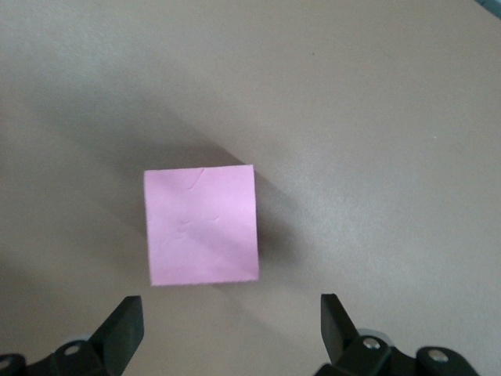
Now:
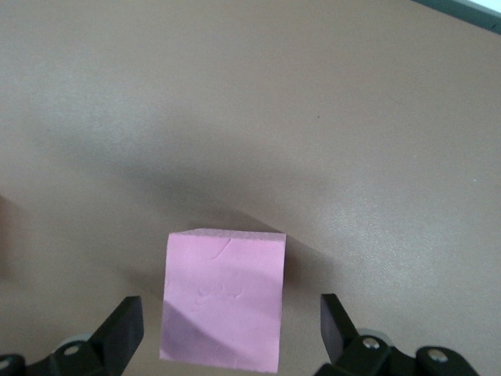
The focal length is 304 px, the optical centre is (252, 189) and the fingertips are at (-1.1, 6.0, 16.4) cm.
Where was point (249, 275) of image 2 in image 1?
[224, 199]
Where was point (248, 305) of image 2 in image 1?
[226, 226]
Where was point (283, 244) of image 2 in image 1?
[252, 169]
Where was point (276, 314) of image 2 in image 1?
[252, 233]
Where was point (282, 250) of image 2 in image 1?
[252, 173]
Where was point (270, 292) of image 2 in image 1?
[245, 212]
